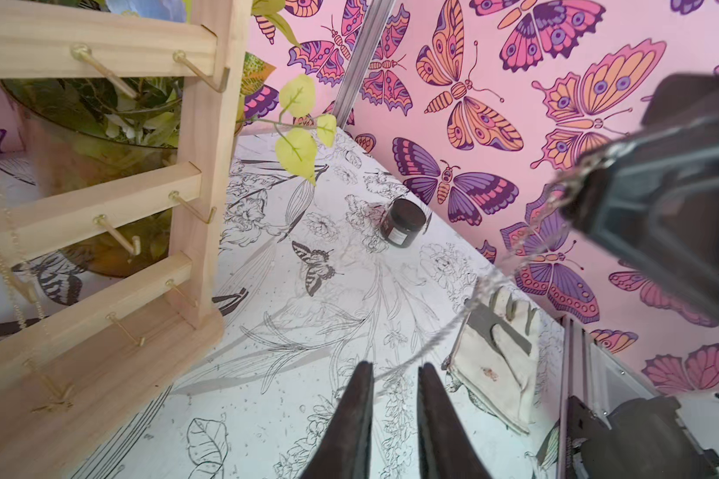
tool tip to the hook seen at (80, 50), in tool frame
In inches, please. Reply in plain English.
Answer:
To get to the hook seen at (80, 50): 5.0 inches to the left, 3.5 inches up and 2.8 inches forward.
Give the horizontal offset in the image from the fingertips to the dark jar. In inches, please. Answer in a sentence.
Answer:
I'd say 0.5 inches to the right.
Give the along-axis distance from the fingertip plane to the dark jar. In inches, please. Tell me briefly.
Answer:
Estimated 16.0 inches.
